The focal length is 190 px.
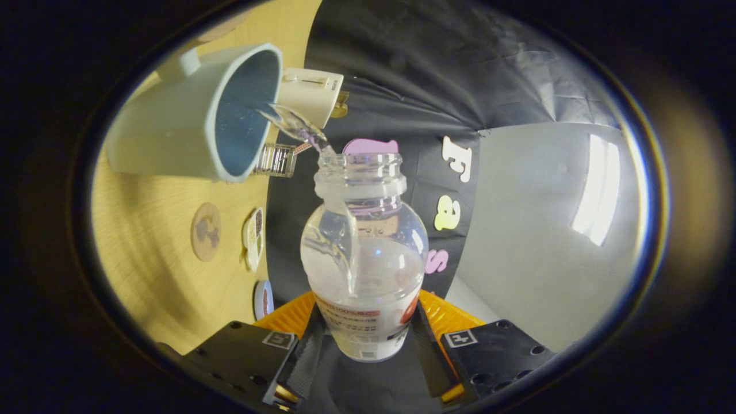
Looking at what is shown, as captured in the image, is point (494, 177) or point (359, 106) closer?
point (359, 106)

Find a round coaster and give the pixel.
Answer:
(205, 232)

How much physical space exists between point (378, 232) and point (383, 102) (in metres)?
1.102

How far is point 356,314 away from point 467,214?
1.481m

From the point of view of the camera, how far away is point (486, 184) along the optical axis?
1314 millimetres

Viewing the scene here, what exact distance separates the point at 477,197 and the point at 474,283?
32.52 inches

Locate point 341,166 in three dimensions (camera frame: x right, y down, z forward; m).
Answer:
(-0.013, -0.023, 0.077)

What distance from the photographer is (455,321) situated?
3.28 inches

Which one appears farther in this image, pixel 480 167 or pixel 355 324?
pixel 480 167

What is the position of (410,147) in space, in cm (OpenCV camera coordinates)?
(21.8, -44.4, 101.8)

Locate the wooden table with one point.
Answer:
[155,276]

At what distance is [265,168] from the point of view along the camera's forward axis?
0.316 meters

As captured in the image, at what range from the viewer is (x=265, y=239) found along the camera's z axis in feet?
2.293

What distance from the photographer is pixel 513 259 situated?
1059mm

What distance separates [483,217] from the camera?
52.33 inches

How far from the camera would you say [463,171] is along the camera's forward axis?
50.19 inches

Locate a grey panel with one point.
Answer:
(546, 230)

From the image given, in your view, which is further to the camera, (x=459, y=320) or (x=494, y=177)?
(x=494, y=177)

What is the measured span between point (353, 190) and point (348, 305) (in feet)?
0.198

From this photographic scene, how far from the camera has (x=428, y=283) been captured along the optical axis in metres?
1.229

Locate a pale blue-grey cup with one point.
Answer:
[201,115]

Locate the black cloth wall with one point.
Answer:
(437,75)

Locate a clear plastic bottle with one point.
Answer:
[364, 253]
